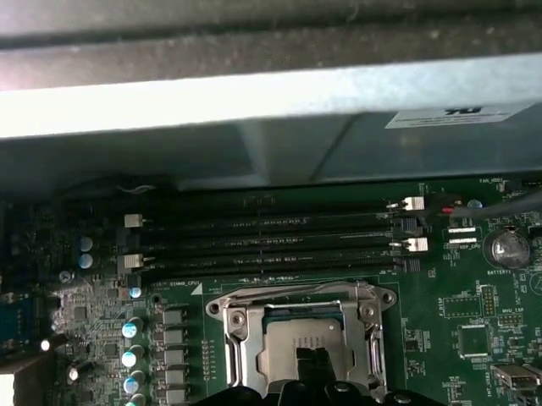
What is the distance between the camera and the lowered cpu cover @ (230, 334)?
0.176 m.

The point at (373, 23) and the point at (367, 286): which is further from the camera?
The point at (367, 286).

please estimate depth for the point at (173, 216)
0.185 m.

